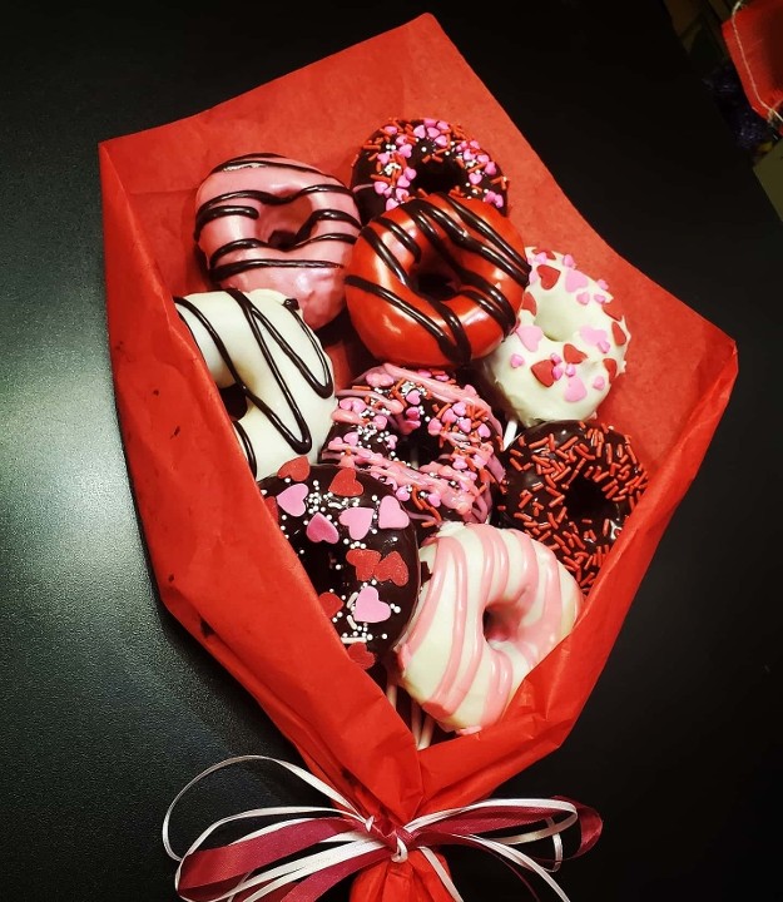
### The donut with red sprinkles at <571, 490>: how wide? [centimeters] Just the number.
6.4

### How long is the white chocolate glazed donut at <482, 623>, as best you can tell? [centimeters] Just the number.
7.0

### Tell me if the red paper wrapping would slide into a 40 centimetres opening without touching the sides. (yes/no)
yes

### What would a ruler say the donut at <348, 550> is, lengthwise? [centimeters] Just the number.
6.7

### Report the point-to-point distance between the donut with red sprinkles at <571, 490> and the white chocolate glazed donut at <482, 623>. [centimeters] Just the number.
7.7

